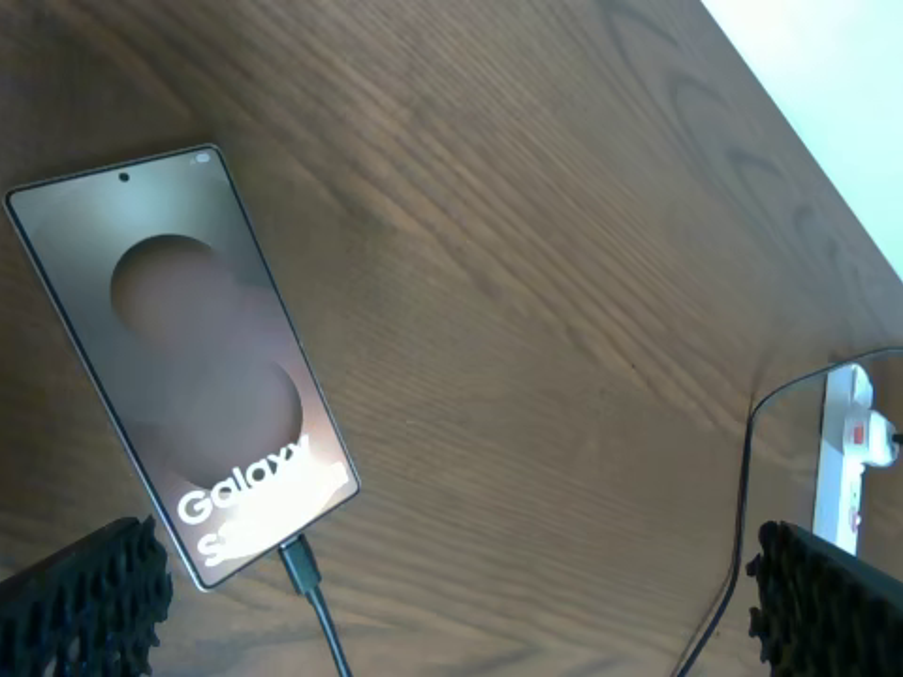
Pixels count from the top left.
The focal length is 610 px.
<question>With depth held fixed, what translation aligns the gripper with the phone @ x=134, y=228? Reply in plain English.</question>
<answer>In the plane perpendicular to the gripper's axis, the tool must move to align with the phone by 125mm to the left and 10mm up.</answer>
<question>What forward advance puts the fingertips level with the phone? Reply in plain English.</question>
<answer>Moving straight along its axis, the tool tip reaches the level of the phone after 149mm.</answer>
